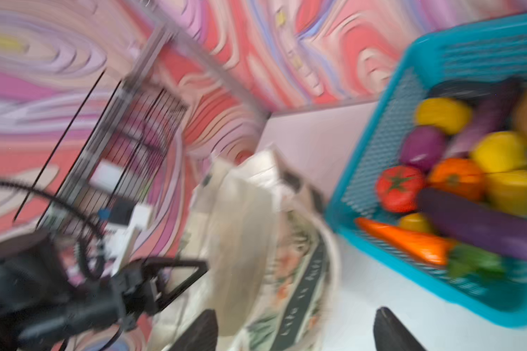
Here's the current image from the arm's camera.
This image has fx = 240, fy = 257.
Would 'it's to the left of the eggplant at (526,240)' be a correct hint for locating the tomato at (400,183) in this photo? yes
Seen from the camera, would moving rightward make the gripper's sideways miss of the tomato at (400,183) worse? no
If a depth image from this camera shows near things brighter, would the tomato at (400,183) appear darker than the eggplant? yes
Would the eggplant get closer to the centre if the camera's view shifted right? yes
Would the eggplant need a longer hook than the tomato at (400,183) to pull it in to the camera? no
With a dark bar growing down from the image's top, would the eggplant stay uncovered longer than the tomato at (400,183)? yes
